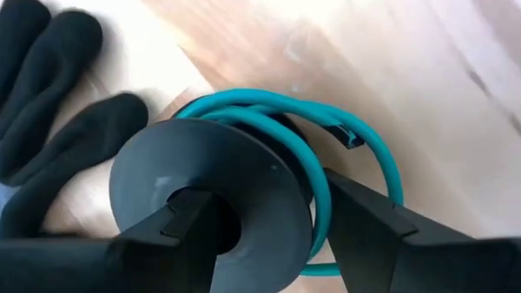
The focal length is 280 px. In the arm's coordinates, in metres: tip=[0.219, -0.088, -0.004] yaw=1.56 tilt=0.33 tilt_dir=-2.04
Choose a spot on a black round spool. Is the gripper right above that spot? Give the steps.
Black round spool: at (213, 185)
Where the gripper would land: (269, 182)
Offset right in the picture ≈ -0.010 m
Offset up in the picture ≈ 0.010 m
Picture right, in the arm's axes = (cos(yaw), sin(yaw)) = (cos(1.56), sin(1.56)) = (0.011, 1.000)
Picture up, in the arm's axes = (-sin(yaw), cos(yaw)) = (-1.000, 0.011)
Move = offset right × picture right + offset up × picture up = -0.010 × (0.011, 1.000) + 0.010 × (-1.000, 0.011) = (-0.010, -0.010) m
New position = tip + move = (0.219, -0.088) + (-0.010, -0.010) = (0.209, -0.098) m
Length of the move = √((-0.010)² + (-0.010)²) = 0.014 m
Lined up (within 0.02 m)? 0.014 < 0.02, so yes
